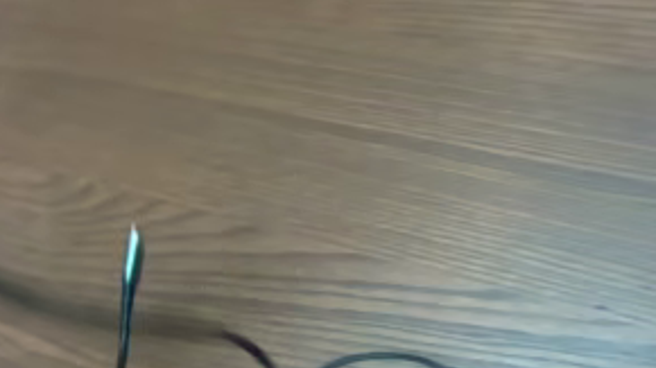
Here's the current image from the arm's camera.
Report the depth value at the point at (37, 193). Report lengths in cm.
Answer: 59.3 centimetres.
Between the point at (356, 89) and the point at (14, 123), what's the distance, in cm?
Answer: 28.9 centimetres.
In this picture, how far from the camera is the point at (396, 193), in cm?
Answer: 51.8 centimetres.
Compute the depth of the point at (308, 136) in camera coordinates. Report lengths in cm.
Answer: 55.3 centimetres.
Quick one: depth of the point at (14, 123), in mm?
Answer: 625 millimetres.
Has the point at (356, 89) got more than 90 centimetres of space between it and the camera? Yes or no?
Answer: No.
